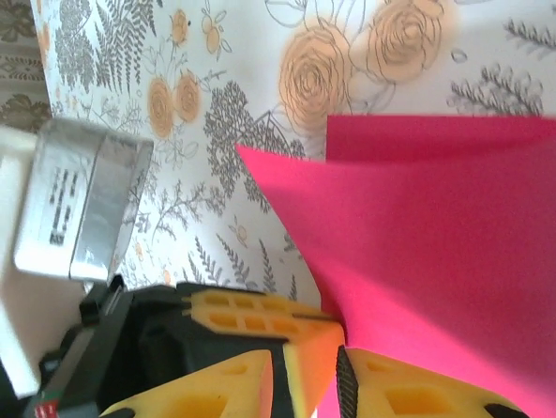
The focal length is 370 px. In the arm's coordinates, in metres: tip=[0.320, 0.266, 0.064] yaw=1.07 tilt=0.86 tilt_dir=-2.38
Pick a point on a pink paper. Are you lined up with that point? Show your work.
Pink paper: at (429, 225)
Spot straight below the gripper: (408, 309)
Offset right in the image ≈ 0.005 m
Offset up in the image ≈ 0.030 m
Image right, in the arm's axes = (cos(yaw), sin(yaw)) = (cos(1.07), sin(1.07)) = (0.480, 0.877)
Image up, in the arm's axes = (-sin(yaw), cos(yaw)) = (-0.877, 0.480)
Move = offset right × image right + offset up × image up = 0.005 × (0.480, 0.877) + 0.030 × (-0.877, 0.480) = (-0.024, 0.019) m
Target = tip + move = (0.320, 0.266) + (-0.024, 0.019) = (0.296, 0.285) m
Length of the move = √((-0.024)² + 0.019²) = 0.031 m
Lined up (within 0.02 m)? 0.031 ≥ 0.02, so no
